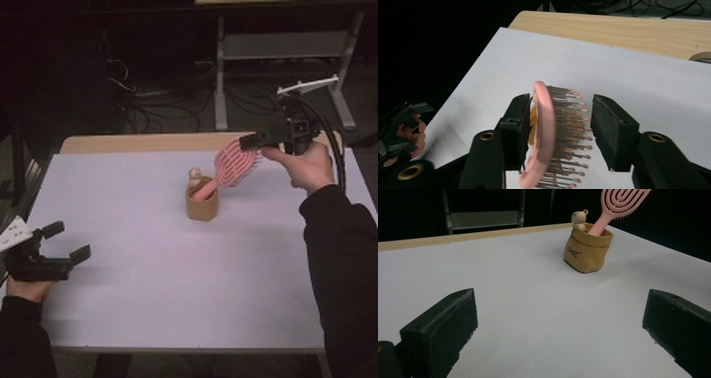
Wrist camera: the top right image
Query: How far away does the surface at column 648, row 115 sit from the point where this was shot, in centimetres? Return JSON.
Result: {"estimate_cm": 25.5}
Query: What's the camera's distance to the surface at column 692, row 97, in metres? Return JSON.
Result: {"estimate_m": 0.239}
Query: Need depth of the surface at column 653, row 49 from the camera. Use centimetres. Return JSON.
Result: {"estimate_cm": 31.9}
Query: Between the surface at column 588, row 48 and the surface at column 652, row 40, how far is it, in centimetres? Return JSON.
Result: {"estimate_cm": 12.0}
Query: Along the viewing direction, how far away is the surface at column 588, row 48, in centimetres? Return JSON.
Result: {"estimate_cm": 36.4}
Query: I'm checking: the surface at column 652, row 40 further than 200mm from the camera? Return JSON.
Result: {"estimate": true}
